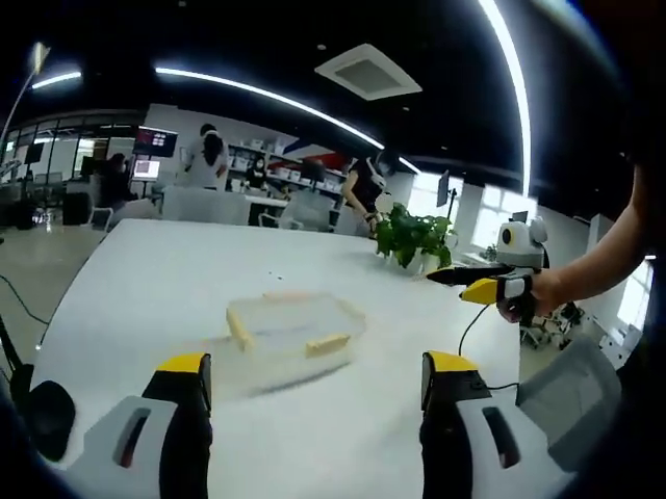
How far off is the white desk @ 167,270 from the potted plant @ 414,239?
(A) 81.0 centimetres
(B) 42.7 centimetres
A
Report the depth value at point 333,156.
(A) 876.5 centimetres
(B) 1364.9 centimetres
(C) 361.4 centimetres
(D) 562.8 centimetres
D
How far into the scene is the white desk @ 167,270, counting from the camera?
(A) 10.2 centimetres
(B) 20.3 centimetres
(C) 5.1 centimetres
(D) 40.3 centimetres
D
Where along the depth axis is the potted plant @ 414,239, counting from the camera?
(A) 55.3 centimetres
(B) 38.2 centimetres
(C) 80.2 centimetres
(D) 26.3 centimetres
C
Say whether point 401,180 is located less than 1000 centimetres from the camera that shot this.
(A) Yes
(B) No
A
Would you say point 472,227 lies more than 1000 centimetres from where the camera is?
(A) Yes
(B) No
B
